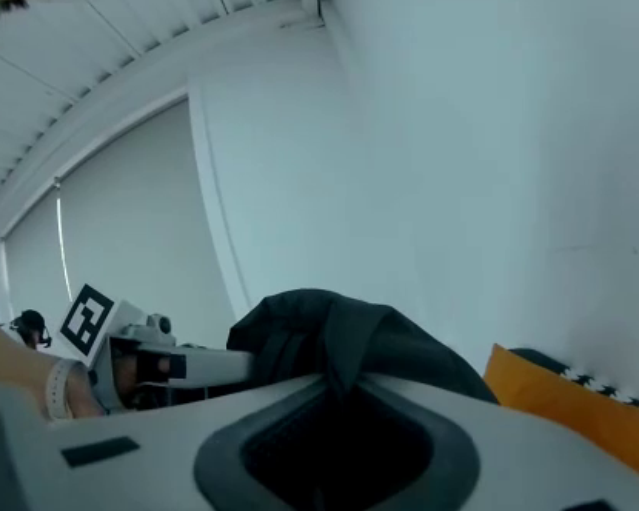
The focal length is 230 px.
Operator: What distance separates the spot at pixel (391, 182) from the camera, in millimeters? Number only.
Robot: 1141
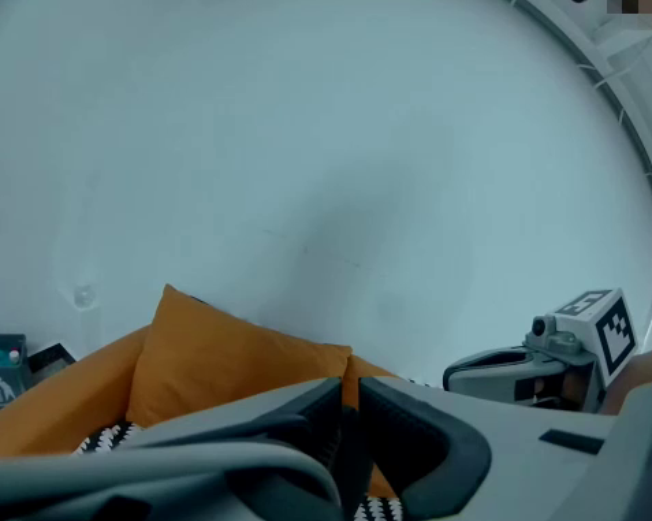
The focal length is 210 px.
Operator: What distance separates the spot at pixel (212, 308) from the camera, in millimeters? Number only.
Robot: 495
